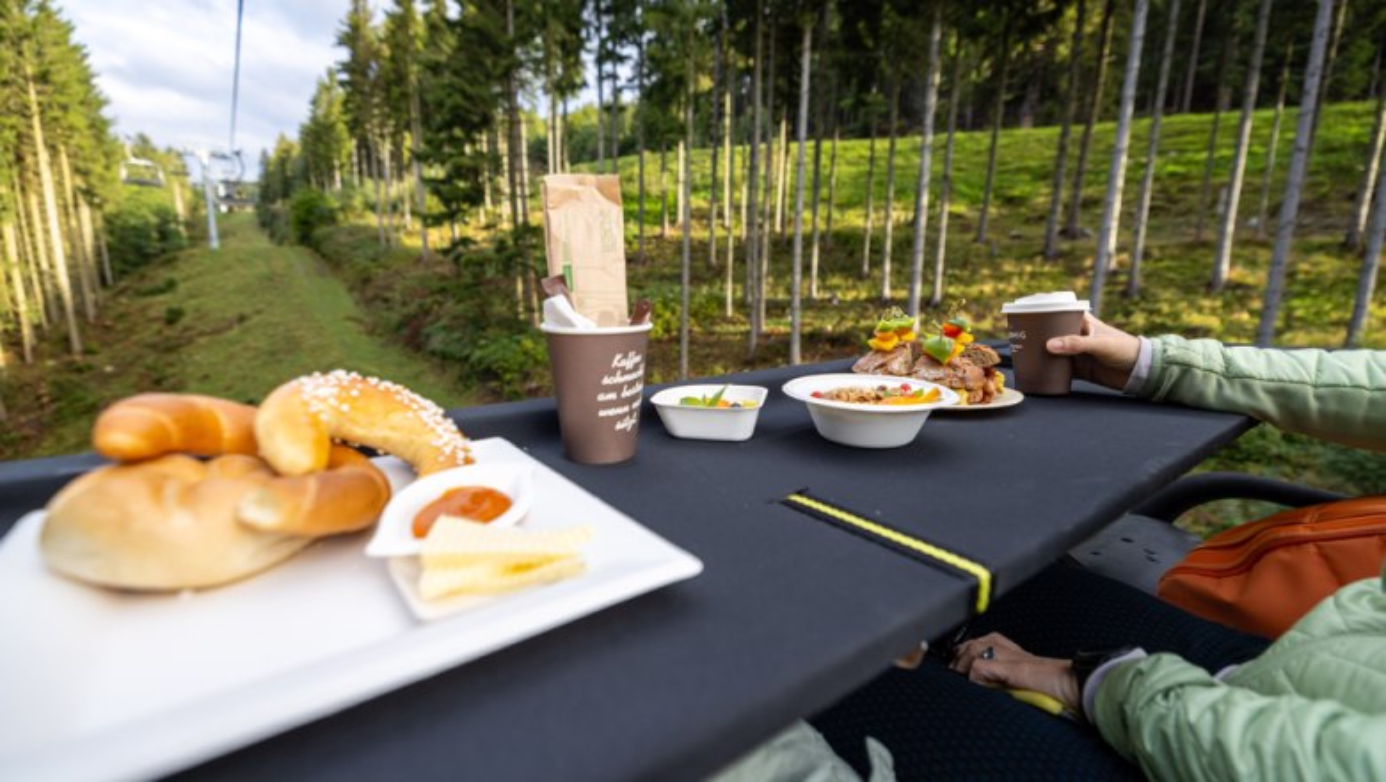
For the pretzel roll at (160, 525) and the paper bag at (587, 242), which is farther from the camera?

The paper bag.

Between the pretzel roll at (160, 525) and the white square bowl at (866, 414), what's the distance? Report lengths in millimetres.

Approximately 470 mm.

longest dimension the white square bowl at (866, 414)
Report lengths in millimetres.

Approximately 144 mm.

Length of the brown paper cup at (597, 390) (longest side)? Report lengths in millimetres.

Approximately 100 mm.

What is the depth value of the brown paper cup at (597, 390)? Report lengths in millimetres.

Approximately 535 mm.

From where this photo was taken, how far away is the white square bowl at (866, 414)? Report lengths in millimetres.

Approximately 591 mm.

